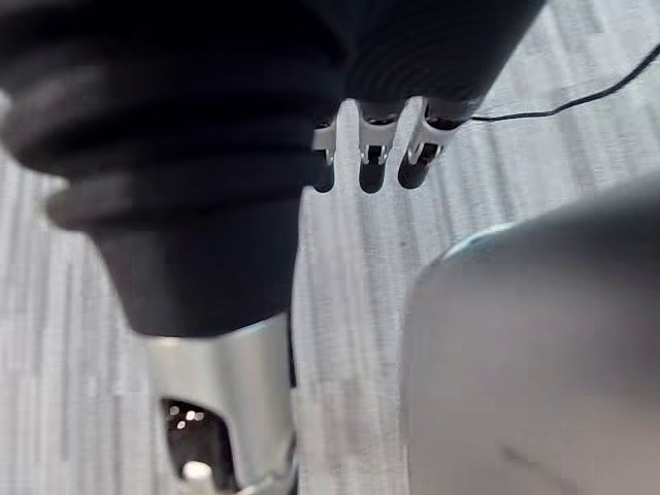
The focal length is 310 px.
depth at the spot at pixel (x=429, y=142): 12.4 cm
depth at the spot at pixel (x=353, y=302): 60.4 cm
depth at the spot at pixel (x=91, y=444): 74.7 cm
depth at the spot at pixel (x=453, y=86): 6.7 cm
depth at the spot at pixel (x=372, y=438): 53.8 cm
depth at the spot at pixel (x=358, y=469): 53.4 cm
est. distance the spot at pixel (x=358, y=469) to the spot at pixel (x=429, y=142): 57.9 cm
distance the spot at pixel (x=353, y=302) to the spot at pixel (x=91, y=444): 73.3 cm
